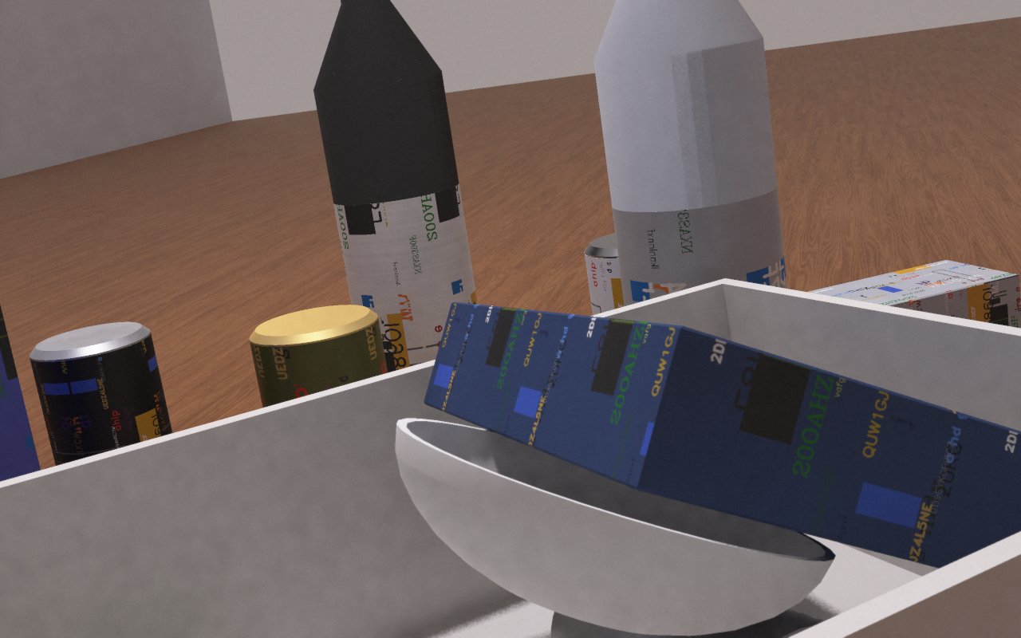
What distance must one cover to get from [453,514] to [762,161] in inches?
14.08

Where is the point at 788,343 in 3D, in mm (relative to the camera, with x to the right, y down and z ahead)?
(129, 11, 582)

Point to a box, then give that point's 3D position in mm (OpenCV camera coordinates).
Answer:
(734, 430), at (58, 29, 326)

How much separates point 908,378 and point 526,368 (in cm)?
19.2

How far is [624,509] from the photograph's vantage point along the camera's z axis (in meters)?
0.442

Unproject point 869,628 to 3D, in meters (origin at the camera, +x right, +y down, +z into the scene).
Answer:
(0.079, 0.068, 0.277)

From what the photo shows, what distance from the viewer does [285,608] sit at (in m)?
0.525

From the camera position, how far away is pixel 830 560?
0.353m

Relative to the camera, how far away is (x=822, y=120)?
2293mm

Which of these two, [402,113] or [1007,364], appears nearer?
[1007,364]

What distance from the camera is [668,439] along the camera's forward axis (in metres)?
0.320

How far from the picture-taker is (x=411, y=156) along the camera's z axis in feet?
2.706

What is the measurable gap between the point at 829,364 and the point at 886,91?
7.324ft

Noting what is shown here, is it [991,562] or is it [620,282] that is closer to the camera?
[991,562]

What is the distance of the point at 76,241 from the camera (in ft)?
7.001

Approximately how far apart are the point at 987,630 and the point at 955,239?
94.7 cm

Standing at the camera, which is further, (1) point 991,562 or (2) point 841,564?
(2) point 841,564

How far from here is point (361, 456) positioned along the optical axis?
533 millimetres
